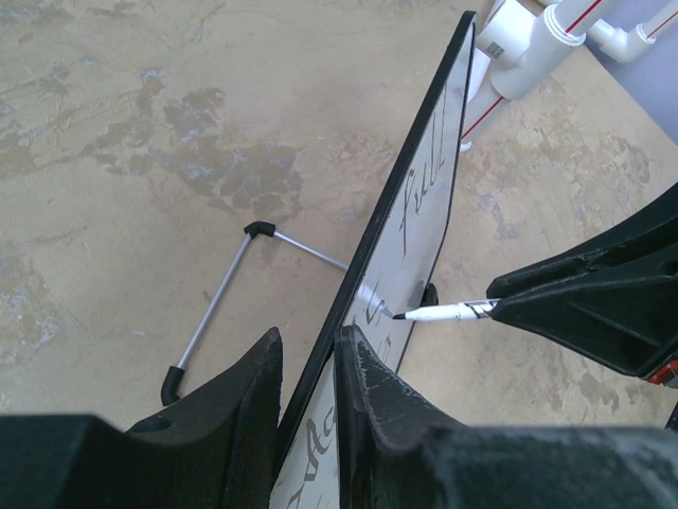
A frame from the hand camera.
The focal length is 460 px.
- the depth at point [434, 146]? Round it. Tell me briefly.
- 0.23 metres or so.
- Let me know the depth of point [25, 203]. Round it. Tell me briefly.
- Looks like 0.32 metres.
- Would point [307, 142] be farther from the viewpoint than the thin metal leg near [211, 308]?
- Yes
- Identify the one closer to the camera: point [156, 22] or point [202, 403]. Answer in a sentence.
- It's point [202, 403].
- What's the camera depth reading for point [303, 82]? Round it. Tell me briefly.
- Estimated at 0.45 metres.
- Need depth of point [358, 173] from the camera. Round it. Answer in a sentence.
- It's about 0.43 metres away.
